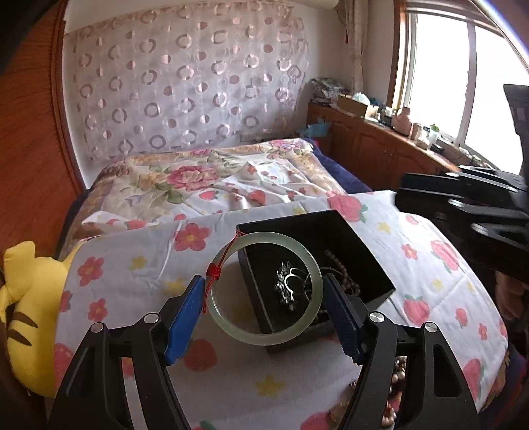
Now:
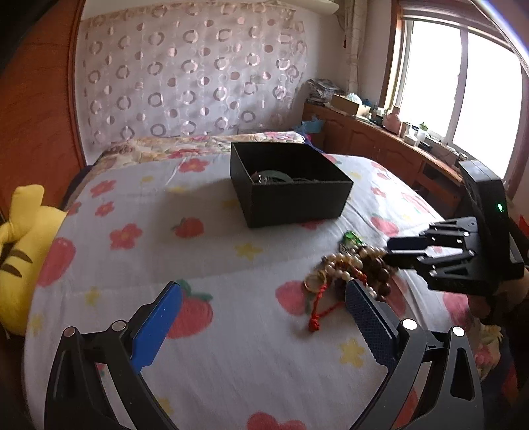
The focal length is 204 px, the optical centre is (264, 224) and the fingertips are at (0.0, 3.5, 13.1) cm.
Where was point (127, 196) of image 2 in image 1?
[118, 292]
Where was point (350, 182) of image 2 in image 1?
[391, 290]
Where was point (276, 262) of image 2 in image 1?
[301, 397]
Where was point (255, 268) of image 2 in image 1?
[279, 406]
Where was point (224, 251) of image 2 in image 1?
[245, 391]
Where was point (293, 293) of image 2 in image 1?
[317, 424]
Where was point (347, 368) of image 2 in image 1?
out of view
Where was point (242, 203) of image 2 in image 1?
[258, 318]
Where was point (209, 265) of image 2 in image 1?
[231, 406]
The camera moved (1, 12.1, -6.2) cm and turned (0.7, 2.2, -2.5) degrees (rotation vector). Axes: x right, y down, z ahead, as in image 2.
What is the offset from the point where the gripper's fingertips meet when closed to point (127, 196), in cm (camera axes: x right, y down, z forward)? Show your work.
In image 1: (118, 292)
Lens distortion: too large to triangulate
Depth ~ 25.0 cm
Right of the camera ~ -20.3 cm
Down from the camera ~ -4.2 cm
From the fingertips = (right, down, depth) - fingertips = (-20.3, -4.2, 25.0) - (0.0, 3.5, 13.1) = (-20.3, -7.7, 11.9) cm
Between the fingers? no
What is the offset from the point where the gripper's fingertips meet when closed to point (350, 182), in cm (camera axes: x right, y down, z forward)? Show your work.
In image 1: (391, 290)
Lens distortion: too large to triangulate
Depth ~ 22.4 cm
Right of the camera ~ 10.4 cm
Down from the camera ~ -5.0 cm
From the fingertips = (right, down, depth) - fingertips = (10.4, -5.0, 22.4) - (0.0, 3.5, 13.1) = (10.4, -8.5, 9.3) cm
Between the fingers? no
